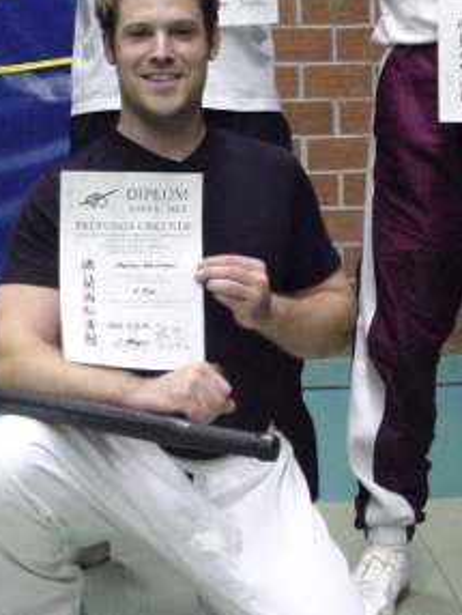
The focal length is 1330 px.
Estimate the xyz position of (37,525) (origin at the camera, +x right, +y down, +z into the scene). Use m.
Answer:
(-0.31, 0.35, 2.19)

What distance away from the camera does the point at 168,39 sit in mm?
2211

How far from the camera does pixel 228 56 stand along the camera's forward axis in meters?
2.64

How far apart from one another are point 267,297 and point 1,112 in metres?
2.43

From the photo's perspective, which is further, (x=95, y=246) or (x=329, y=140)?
(x=329, y=140)

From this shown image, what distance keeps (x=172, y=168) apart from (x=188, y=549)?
2.12ft

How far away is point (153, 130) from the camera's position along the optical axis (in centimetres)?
233

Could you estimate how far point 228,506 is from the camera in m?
2.33

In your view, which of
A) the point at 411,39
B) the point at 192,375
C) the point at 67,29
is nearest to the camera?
the point at 192,375

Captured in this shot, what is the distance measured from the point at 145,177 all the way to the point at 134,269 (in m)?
0.16

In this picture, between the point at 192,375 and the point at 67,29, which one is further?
the point at 67,29

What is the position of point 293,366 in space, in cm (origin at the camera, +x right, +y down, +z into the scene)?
(12, 11, 262)

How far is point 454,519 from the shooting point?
329 cm

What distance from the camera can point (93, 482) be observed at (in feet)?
7.36

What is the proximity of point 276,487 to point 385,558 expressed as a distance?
0.48 m

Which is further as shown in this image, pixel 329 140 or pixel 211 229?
pixel 329 140

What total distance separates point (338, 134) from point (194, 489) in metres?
2.82

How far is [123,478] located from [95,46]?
35.6 inches

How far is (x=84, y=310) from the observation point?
225 centimetres

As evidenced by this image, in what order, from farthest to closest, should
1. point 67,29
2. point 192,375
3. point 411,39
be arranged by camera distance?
1. point 67,29
2. point 411,39
3. point 192,375

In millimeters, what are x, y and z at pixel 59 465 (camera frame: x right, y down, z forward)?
(-283, 258, 2216)

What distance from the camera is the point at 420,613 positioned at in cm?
273

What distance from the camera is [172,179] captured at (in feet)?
7.37
